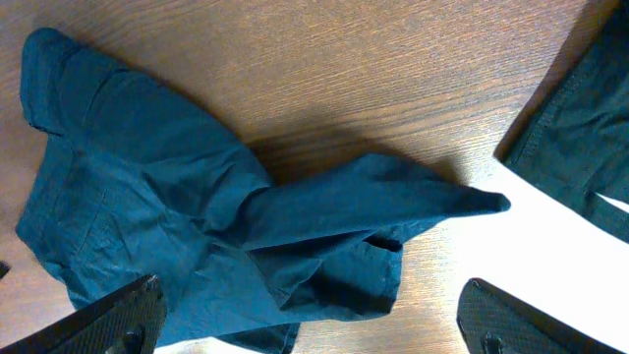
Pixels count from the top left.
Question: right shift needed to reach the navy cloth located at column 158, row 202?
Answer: nope

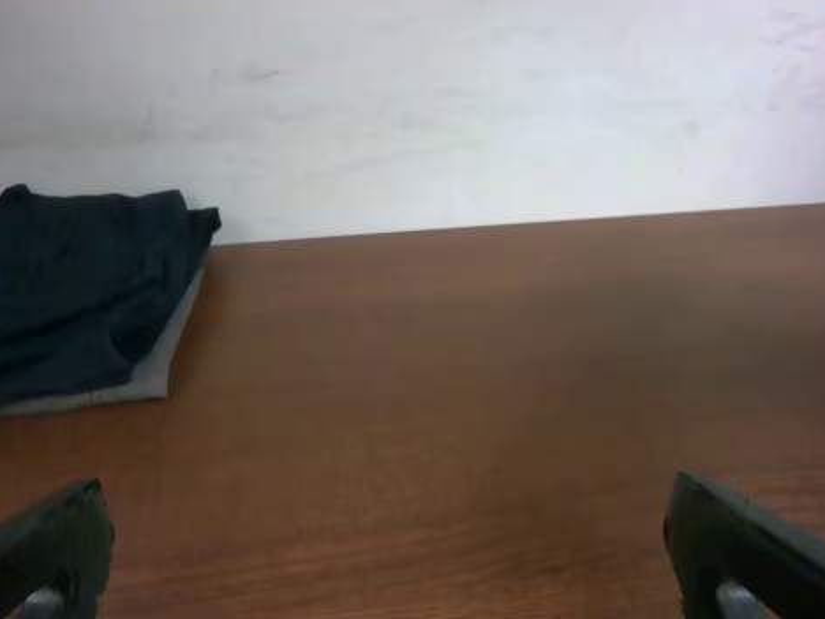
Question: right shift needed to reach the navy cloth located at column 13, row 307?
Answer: nope

